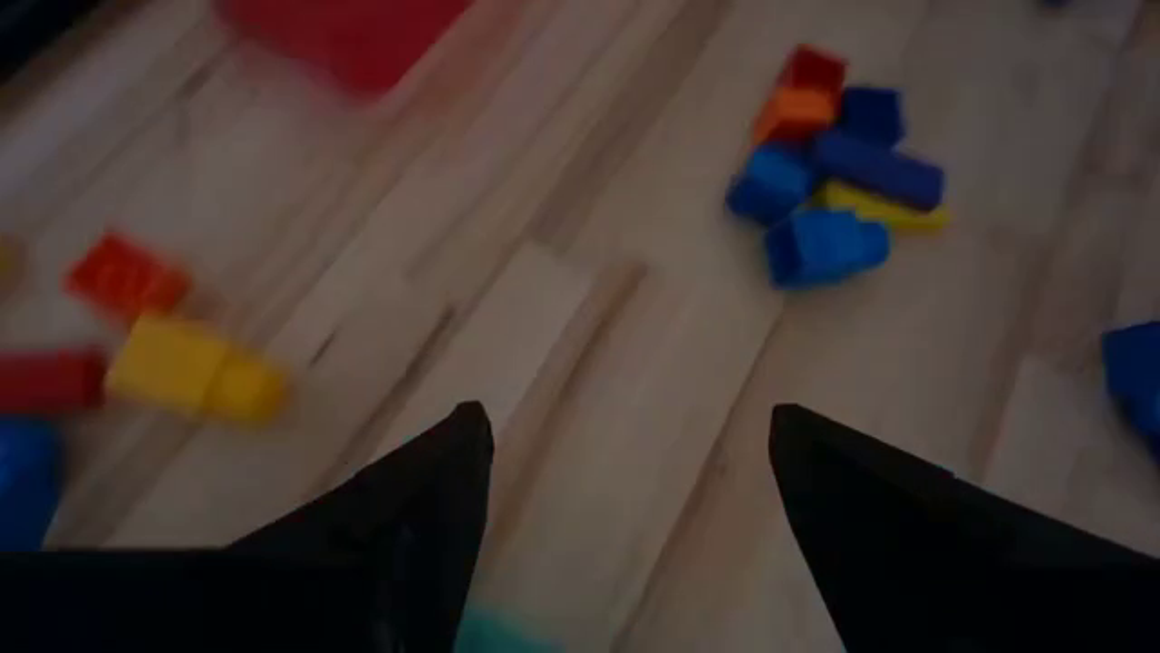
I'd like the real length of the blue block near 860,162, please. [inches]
3.0 inches

